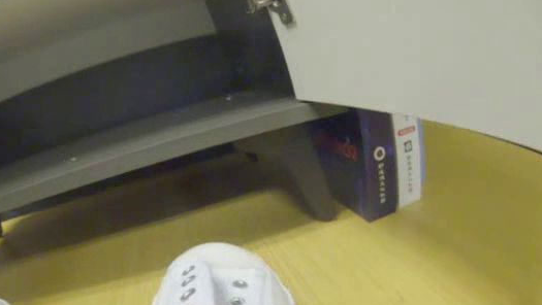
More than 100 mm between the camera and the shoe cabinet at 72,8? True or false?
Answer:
true
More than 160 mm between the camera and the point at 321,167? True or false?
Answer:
true
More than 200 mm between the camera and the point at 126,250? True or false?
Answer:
true
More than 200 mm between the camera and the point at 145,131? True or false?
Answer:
true
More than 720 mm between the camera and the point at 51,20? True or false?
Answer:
false
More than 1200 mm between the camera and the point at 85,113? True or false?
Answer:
false
